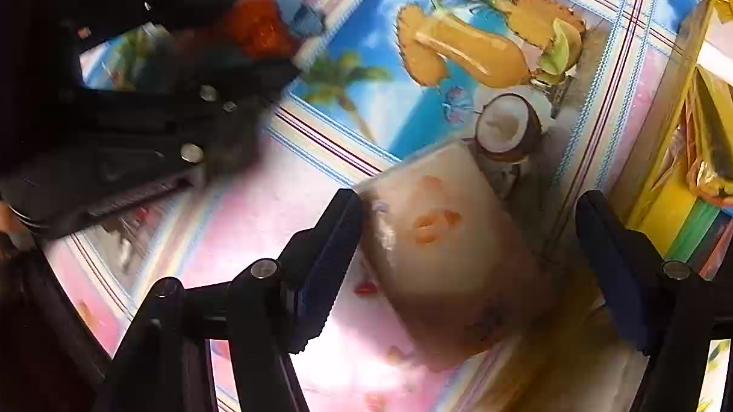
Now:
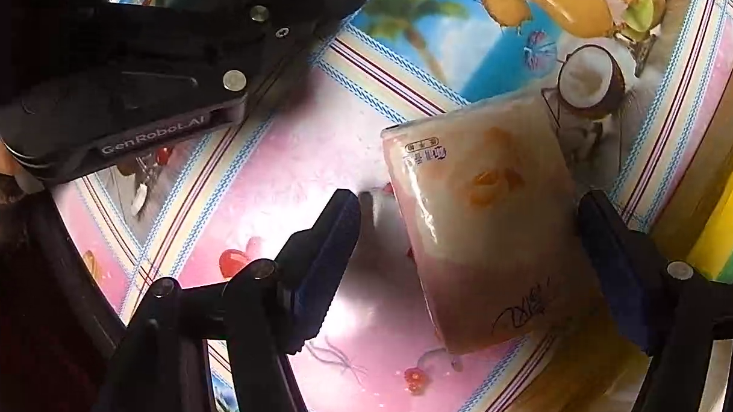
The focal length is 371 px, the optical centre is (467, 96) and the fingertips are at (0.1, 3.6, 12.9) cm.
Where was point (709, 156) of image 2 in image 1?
[629, 184]
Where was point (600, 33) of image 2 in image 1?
[516, 81]
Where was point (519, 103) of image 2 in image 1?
[447, 152]
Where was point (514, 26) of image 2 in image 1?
[433, 85]
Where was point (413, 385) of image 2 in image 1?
[374, 406]
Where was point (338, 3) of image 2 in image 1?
[274, 78]
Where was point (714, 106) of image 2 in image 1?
[635, 135]
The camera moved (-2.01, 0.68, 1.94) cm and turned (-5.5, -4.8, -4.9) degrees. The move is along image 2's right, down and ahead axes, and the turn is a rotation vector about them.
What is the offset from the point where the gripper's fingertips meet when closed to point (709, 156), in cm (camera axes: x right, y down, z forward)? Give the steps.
Match in image 1: (629, 184)
Lens distortion: too large to triangulate
Estimated depth ~ 12.6 cm
Right of the camera ~ 9.9 cm
Down from the camera ~ 2.5 cm
Offset = (right, down, depth) - fingertips = (9.9, 2.5, 12.6) - (0.1, 3.6, 12.9) = (9.8, -1.1, -0.3) cm
Between the fingers? no
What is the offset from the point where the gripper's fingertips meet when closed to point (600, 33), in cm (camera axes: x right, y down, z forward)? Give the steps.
Match in image 1: (516, 81)
Lens distortion: too large to triangulate
Estimated depth ~ 15.8 cm
Right of the camera ~ 6.0 cm
Down from the camera ~ -2.8 cm
Offset = (right, down, depth) - fingertips = (6.0, -2.8, 15.8) - (0.1, 3.6, 12.9) = (5.9, -6.4, 2.9) cm
Between the fingers? no
